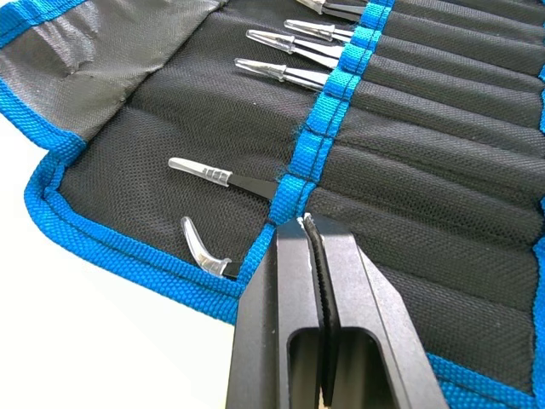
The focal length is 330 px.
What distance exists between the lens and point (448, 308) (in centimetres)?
9.5

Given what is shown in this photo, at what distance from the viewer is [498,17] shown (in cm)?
16.3

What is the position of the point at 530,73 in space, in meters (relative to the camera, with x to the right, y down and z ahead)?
(0.116, -0.058, 0.148)

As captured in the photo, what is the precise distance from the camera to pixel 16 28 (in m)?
0.129

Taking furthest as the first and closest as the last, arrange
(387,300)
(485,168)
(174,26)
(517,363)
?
(174,26)
(485,168)
(517,363)
(387,300)

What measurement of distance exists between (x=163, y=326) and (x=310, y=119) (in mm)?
86

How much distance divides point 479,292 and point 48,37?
7.22 inches

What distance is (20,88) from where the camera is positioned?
0.126m

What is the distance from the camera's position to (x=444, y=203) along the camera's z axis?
0.355 ft

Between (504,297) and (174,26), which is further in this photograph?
(174,26)

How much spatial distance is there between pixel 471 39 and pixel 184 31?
0.443 ft

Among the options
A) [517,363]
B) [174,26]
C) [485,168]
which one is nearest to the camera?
[517,363]

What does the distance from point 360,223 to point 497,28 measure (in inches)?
5.30

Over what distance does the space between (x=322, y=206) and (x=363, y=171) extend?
0.76 inches

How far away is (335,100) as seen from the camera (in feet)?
0.429

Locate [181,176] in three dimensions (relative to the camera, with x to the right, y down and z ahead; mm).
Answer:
(-32, -9, 119)

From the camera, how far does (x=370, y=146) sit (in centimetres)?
11.8

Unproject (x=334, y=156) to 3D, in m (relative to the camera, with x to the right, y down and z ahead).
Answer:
(0.021, -0.016, 0.116)

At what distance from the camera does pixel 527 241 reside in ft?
0.342

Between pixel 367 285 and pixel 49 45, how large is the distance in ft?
0.496

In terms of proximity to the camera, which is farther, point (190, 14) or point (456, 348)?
point (190, 14)

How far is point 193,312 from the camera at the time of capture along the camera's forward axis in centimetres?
9.7

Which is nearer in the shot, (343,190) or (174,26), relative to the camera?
(343,190)
